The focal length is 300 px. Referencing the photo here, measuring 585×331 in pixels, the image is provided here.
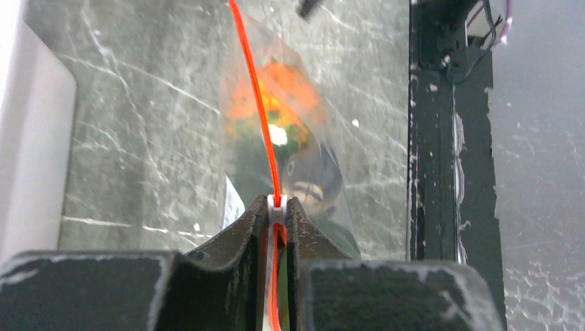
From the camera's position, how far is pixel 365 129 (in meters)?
0.402

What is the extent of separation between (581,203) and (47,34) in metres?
0.759

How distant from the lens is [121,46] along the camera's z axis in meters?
0.415

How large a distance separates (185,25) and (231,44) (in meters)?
0.075

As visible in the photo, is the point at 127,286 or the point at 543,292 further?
the point at 543,292

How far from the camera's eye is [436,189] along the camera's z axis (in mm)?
383

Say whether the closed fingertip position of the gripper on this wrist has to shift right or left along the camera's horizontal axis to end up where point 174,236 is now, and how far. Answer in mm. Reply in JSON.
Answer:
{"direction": "left", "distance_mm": 133}

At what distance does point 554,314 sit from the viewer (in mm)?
347

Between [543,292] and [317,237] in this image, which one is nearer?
[317,237]

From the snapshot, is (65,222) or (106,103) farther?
(106,103)

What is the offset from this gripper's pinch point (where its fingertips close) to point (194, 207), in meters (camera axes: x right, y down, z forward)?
(-0.112, 0.031, 0.212)

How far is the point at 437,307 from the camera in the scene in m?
0.031

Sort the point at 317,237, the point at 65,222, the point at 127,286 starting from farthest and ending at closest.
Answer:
the point at 65,222
the point at 317,237
the point at 127,286

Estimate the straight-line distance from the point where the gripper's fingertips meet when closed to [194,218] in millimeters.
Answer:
240

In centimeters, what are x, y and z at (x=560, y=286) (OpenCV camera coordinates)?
(32.5, 14.4, 35.7)

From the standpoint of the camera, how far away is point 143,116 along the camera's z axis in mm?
389

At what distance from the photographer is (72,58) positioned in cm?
40.5

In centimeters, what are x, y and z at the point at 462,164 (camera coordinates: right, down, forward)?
(22.6, -0.4, 39.1)

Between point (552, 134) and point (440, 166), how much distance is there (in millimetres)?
177

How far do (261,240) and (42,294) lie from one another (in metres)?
0.062

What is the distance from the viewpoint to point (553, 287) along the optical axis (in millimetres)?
355

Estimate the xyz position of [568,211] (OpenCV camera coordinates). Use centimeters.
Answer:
(36.0, 5.7, 38.3)

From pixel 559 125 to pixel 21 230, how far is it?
65.9 cm

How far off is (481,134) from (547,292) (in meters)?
0.207

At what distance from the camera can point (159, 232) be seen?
351mm

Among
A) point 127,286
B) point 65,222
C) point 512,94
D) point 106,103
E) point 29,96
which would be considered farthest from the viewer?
point 512,94

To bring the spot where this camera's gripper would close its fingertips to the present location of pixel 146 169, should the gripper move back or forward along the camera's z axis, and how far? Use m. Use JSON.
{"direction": "forward", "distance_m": 0.221}
